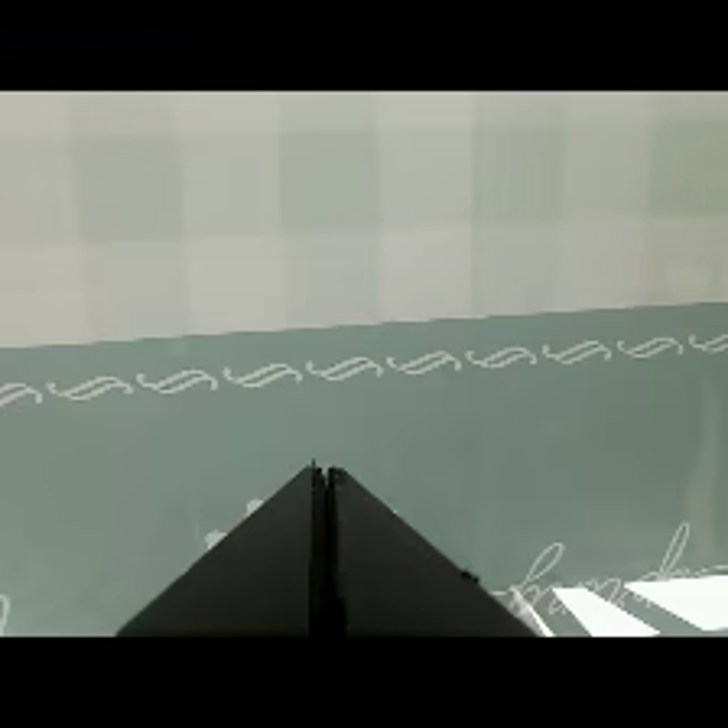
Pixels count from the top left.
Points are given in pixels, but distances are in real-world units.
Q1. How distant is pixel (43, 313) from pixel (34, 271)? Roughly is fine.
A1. 17 millimetres

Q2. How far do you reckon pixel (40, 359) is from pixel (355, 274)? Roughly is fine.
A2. 133 millimetres

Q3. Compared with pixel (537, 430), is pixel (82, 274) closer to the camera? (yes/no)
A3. yes

